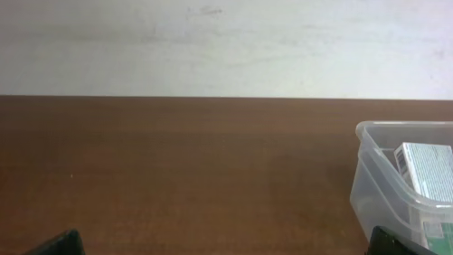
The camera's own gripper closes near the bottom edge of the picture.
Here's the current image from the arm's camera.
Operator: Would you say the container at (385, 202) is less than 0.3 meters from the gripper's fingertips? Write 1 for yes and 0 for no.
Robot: 1
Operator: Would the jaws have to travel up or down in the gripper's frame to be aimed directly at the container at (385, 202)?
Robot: down
